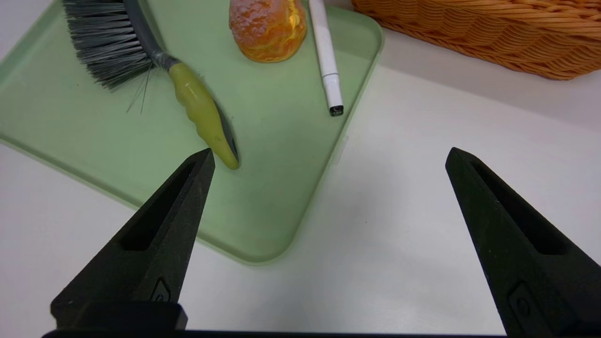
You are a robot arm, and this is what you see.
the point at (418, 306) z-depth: 232 millimeters
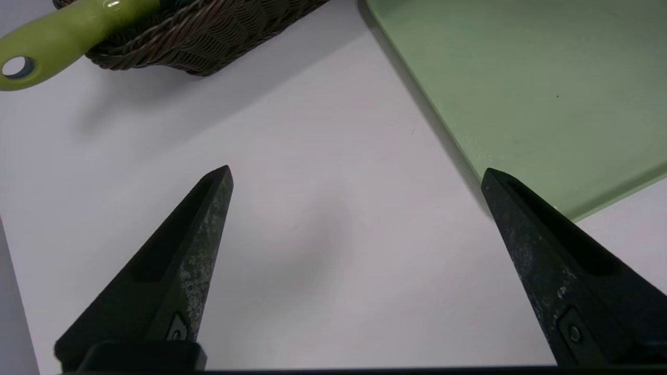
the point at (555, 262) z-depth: 82 millimeters
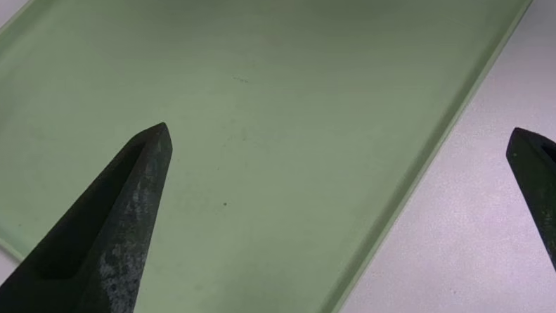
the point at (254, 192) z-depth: 270 millimeters
